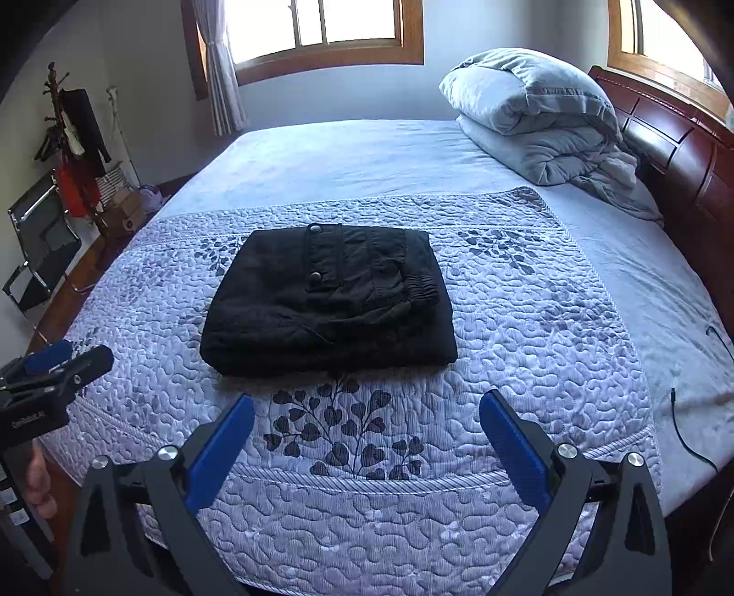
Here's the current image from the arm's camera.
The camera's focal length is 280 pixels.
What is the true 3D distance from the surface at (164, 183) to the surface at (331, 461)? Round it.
About 2.90 m
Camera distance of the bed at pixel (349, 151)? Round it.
About 0.96 m
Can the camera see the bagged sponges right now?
No
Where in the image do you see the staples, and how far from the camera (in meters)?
I can't spot any staples.
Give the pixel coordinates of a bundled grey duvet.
(537, 119)
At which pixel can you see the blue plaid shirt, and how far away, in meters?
I can't find the blue plaid shirt in this picture.
